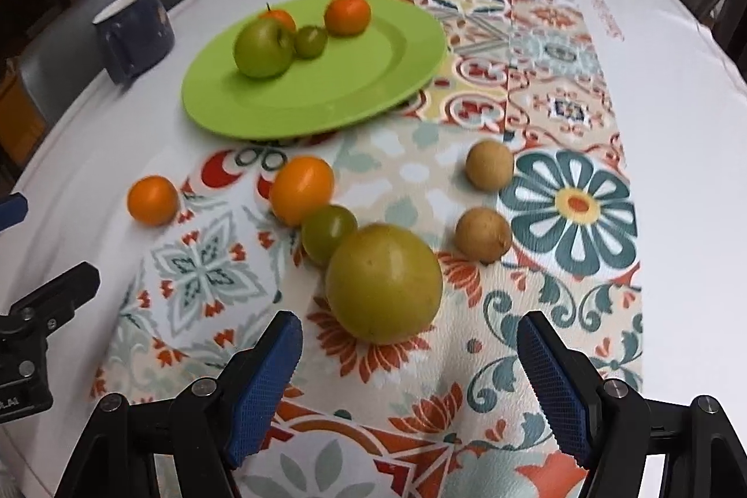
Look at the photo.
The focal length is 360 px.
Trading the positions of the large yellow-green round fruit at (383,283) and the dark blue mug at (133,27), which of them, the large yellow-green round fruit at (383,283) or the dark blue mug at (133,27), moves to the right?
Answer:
the dark blue mug
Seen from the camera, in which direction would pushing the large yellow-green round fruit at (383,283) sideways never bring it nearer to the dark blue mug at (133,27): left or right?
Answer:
right
